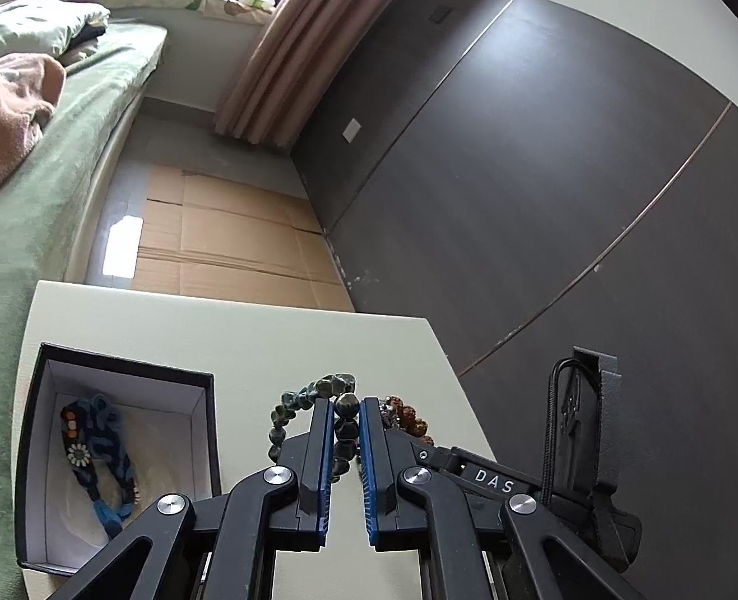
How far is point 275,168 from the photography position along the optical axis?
1.485 metres

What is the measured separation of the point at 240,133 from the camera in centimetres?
135.9

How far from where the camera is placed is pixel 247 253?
101.5cm

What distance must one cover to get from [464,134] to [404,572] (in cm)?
96.4

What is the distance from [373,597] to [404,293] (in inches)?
32.76

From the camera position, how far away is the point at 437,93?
94.2 centimetres

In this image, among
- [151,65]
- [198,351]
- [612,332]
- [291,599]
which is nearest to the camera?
[291,599]

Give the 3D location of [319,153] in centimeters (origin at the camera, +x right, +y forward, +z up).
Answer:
(-21.1, 144.2, 65.7)

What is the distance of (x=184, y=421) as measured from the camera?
0.192 meters

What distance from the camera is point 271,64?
1.146 metres

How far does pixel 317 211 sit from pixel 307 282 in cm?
42.8

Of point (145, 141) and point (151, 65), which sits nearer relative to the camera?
point (151, 65)

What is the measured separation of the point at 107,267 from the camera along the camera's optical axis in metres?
0.677

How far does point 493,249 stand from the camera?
77.2 cm

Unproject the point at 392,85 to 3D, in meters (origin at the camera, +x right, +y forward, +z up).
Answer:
(0.101, 1.112, 0.802)

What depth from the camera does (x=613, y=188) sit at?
553 millimetres

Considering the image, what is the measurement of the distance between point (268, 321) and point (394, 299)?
71.8 centimetres

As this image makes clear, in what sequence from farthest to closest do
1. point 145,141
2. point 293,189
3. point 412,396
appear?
point 293,189, point 145,141, point 412,396

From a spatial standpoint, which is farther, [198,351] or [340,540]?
[198,351]

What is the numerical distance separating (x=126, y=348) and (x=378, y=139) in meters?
1.138

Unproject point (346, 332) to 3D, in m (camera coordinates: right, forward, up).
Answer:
(-0.023, 0.353, -0.033)

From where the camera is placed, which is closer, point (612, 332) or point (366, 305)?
point (612, 332)

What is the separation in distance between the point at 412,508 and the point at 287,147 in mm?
1813
